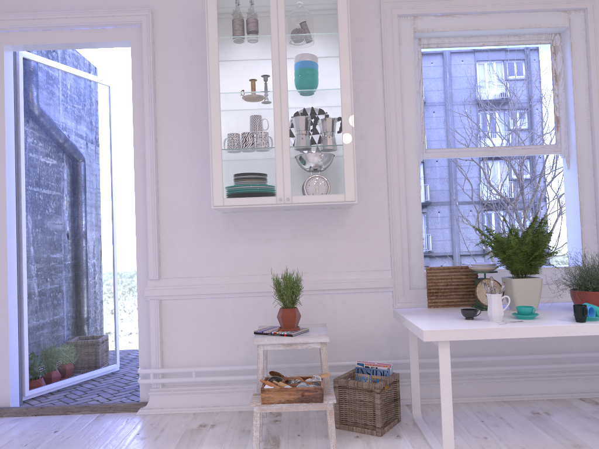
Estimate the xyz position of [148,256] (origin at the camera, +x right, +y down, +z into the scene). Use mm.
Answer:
(-960, 206, 3295)

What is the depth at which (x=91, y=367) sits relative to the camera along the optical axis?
4.05 m

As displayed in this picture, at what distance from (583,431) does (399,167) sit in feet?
5.82

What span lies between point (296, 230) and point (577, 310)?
64.5 inches

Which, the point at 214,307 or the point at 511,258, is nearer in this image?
the point at 511,258

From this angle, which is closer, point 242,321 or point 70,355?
point 242,321

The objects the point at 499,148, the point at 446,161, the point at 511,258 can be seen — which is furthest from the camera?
the point at 446,161

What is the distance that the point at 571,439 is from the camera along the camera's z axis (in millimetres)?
2564

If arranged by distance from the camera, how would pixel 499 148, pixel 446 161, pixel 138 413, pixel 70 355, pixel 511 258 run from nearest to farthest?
pixel 511 258, pixel 138 413, pixel 499 148, pixel 70 355, pixel 446 161

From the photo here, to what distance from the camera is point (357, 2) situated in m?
3.36

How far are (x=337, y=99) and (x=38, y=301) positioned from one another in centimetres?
251

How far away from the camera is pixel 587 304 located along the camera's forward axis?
2414mm

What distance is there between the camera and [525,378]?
3263 mm

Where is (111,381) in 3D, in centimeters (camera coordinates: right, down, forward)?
(-146, 122, 403)

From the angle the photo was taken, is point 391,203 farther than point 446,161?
No

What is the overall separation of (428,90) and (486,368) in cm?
184

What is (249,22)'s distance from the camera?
9.69 ft

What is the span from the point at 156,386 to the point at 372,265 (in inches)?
61.4

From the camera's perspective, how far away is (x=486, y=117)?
3.48 m

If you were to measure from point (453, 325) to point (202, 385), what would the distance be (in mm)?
1686

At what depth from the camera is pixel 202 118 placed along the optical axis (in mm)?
3334

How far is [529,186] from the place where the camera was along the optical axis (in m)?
6.67

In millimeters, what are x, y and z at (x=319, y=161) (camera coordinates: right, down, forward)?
(111, -355, 2926)
